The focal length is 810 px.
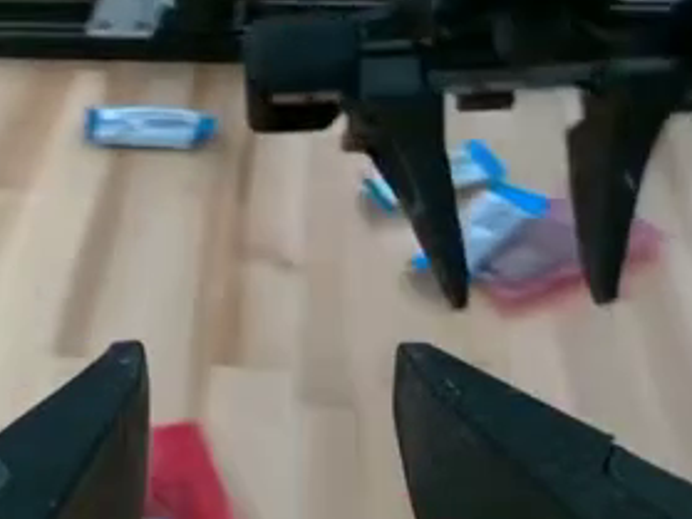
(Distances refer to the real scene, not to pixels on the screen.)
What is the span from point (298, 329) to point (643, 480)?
0.366 metres

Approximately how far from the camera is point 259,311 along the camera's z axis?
441 millimetres

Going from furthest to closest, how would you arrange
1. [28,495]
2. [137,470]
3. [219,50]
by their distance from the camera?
1. [219,50]
2. [137,470]
3. [28,495]

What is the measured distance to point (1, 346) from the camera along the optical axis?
408 mm

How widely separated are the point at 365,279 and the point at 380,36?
19.9 centimetres

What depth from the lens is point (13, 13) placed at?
61.7 cm

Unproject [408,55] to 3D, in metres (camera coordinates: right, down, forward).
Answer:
(0.020, -0.069, 0.279)

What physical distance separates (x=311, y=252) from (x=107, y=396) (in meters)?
0.393

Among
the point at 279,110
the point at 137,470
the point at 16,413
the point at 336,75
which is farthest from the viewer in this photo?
the point at 16,413

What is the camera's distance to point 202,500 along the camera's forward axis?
0.357 meters

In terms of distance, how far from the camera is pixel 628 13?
30.8 cm

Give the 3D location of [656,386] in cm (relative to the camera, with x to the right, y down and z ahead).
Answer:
(14.9, 6.2, 43.1)

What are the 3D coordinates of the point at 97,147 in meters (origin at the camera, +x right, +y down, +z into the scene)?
(-0.169, -0.076, 0.527)

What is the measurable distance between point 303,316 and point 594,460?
0.369 metres

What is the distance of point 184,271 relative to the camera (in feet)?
1.498

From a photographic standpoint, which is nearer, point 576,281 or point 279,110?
point 279,110

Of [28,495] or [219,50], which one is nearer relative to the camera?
[28,495]

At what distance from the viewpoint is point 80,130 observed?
53.9 cm

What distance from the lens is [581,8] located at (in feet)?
0.919

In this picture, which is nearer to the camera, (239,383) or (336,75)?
(336,75)

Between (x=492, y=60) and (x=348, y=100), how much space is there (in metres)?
0.051

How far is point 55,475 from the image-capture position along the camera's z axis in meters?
0.066

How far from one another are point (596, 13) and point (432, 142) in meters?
0.068
